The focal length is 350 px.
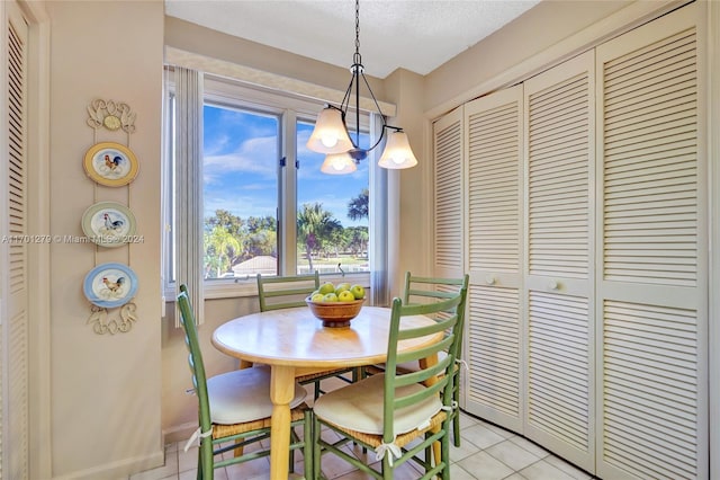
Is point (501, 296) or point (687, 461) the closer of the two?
point (687, 461)

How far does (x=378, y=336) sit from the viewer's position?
1.58 meters

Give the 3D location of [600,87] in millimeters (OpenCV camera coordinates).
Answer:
(1217, -772, 1749)

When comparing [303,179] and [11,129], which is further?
[303,179]

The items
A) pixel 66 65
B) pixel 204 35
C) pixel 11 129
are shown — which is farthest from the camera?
pixel 204 35

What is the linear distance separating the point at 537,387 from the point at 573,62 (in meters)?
1.84

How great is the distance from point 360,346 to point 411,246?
1.49 meters

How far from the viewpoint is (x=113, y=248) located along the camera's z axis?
1.77 meters

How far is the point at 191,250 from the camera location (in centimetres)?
204

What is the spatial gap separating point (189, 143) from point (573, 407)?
2.61 m

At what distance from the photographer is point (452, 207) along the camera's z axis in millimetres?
2613

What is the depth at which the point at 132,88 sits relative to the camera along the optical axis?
182cm

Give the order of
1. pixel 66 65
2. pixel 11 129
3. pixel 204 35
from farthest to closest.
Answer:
pixel 204 35 > pixel 66 65 > pixel 11 129

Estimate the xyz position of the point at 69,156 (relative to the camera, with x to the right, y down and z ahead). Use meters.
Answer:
(-1.43, -0.41, 1.69)

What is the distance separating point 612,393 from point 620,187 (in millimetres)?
1007

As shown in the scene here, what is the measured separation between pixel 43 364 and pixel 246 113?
1.84 meters

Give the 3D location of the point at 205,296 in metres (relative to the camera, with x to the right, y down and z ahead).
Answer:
(-0.99, 0.36, 2.20)

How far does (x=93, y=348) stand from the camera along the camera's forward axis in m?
1.73

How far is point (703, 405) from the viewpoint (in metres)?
1.40

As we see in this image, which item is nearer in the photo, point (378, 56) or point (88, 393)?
point (88, 393)

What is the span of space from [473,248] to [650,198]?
1.04 meters

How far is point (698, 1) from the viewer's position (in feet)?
4.65

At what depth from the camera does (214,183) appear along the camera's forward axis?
92.0 inches
